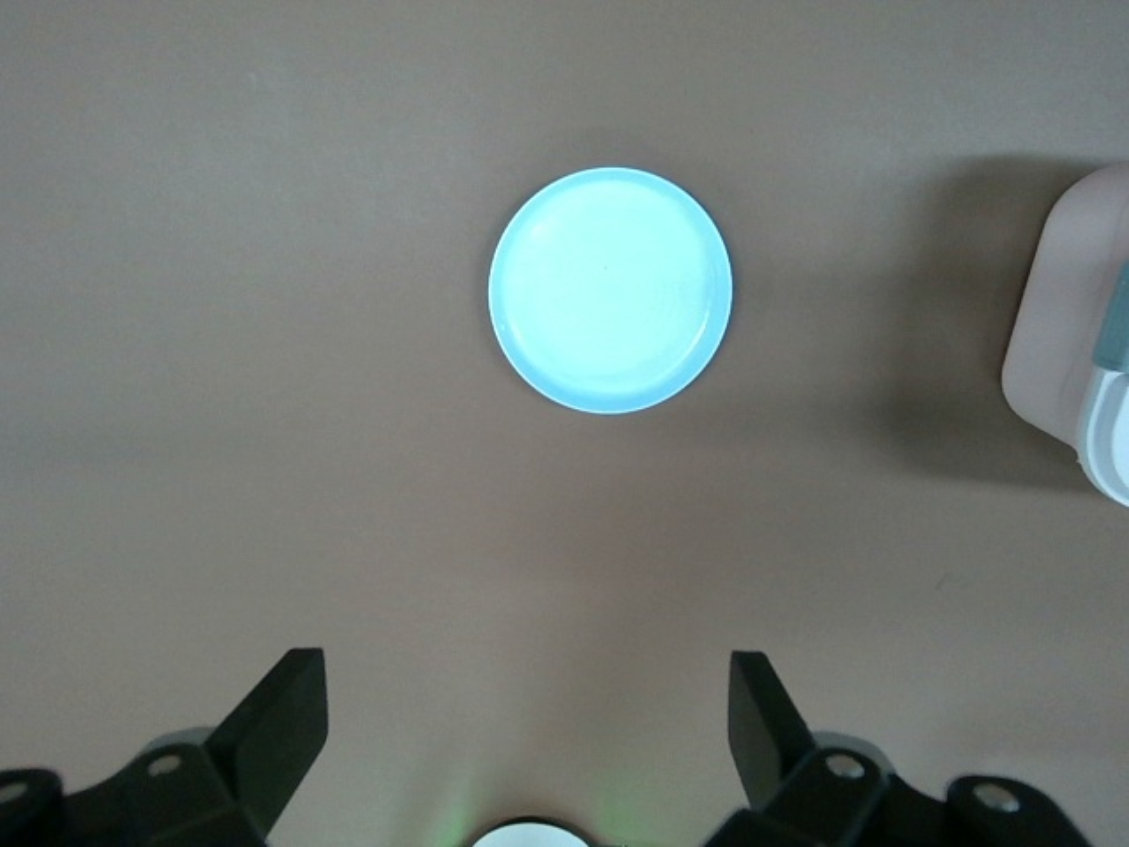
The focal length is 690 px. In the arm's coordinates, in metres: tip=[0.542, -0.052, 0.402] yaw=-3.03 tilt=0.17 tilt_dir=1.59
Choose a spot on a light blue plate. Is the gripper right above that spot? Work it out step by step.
Light blue plate: at (609, 272)
Going straight down, the gripper lands at: (564, 380)
Gap right in the picture ≈ 0.037 m
Gap up in the picture ≈ 0.084 m
Picture right, in the arm's axes = (cos(yaw), sin(yaw)) = (cos(-3.03), sin(-3.03)) = (-0.994, -0.111)
Picture up, in the arm's axes = (-sin(yaw), cos(yaw)) = (0.111, -0.994)
Move = gap right × picture right + gap up × picture up = 0.037 × (-0.994, -0.111) + 0.084 × (0.111, -0.994) = (-0.027, -0.088) m
Target = tip + move = (0.542, -0.052) + (-0.027, -0.088) = (0.515, -0.140) m
Length of the move = √((-0.027)² + (-0.088)²) = 0.092 m
Lined up (within 0.02 m)? 0.092 ≥ 0.02, so no
